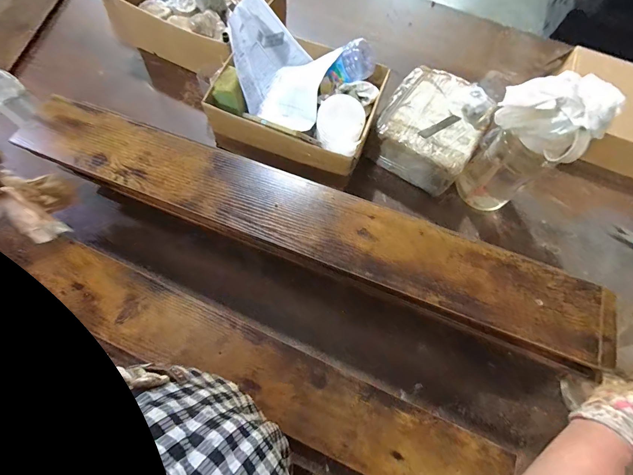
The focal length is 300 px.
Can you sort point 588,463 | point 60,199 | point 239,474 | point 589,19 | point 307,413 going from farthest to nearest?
point 589,19
point 60,199
point 307,413
point 588,463
point 239,474

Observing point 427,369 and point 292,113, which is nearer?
point 427,369

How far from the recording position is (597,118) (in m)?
0.395

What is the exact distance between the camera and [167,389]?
11.68 inches

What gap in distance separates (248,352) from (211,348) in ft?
0.200

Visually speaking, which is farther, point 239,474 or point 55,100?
point 55,100

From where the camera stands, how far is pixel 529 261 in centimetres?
45.4

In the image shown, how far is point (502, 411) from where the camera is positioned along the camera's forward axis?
0.512 metres

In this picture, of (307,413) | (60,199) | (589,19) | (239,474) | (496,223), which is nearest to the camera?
(239,474)

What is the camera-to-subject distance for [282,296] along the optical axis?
0.549 metres

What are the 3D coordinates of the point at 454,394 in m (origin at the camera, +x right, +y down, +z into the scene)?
(0.242, 0.274, 0.523)

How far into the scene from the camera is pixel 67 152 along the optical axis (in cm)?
51.1

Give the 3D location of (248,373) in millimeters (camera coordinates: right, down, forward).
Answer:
(-112, 224, 491)

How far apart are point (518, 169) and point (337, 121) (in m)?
0.348

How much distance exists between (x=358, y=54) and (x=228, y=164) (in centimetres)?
32.7

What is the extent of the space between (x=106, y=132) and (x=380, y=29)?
2.384 feet

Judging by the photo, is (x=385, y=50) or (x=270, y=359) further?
(x=385, y=50)

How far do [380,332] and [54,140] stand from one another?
67.7 centimetres

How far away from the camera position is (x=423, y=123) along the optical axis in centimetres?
60.1

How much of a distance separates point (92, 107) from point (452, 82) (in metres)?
0.726

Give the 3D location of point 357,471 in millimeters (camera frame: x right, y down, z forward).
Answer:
(62, 357, 454)

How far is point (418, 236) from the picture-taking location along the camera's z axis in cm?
46.3

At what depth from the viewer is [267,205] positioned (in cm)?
48.3
